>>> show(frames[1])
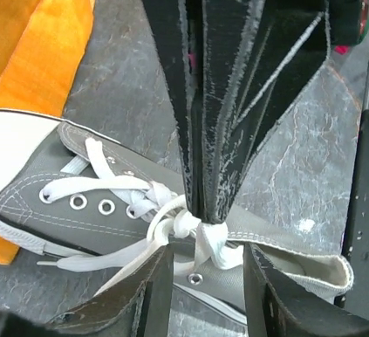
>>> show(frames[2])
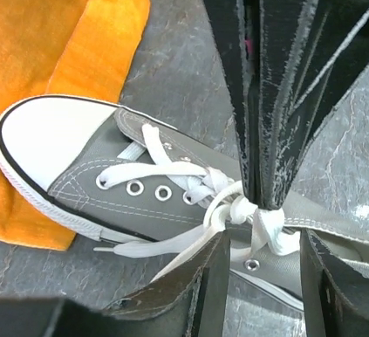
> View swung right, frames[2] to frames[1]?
yes
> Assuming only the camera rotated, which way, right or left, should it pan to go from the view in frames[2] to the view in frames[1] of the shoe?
right
